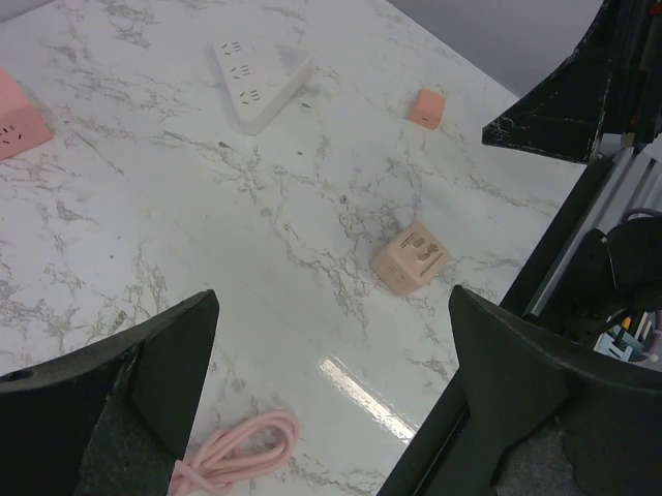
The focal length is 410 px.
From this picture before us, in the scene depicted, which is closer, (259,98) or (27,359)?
(27,359)

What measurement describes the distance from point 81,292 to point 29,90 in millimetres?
271

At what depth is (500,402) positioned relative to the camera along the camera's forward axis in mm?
103

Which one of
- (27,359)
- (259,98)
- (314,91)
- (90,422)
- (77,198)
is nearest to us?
(90,422)

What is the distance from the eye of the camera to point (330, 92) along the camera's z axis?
0.57 meters

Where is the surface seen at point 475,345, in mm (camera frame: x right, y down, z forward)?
(41, 29, 121)

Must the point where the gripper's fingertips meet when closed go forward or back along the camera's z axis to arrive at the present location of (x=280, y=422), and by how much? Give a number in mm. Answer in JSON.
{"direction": "forward", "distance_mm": 217}

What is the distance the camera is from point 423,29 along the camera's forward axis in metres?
0.67

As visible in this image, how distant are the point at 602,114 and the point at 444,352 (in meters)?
0.29

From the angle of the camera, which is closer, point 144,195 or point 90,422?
point 90,422

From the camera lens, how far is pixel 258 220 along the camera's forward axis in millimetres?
470

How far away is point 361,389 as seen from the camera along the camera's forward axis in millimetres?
419

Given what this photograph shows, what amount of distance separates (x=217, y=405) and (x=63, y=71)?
0.45 m

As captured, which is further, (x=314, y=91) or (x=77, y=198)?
(x=314, y=91)

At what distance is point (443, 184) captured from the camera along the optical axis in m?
0.54

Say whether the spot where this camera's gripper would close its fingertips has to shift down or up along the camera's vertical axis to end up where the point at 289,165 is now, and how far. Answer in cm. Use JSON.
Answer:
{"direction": "up", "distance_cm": 12.3}

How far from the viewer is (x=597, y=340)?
19.33 inches

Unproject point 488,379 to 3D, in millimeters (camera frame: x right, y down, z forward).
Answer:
(42, 36, 111)

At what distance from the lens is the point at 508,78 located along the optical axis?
692 mm

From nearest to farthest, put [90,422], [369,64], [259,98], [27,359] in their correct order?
1. [90,422]
2. [27,359]
3. [259,98]
4. [369,64]

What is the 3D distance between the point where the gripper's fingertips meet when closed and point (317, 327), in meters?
0.29

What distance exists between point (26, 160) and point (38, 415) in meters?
0.50

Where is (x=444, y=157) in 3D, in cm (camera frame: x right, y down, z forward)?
(14.9, -12.8, 56.3)

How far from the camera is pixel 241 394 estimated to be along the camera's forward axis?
1.294ft

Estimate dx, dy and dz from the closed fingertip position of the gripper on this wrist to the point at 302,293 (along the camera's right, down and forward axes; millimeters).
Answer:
(-36, 30, 297)

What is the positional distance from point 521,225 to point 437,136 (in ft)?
0.56

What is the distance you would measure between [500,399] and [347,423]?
0.33m
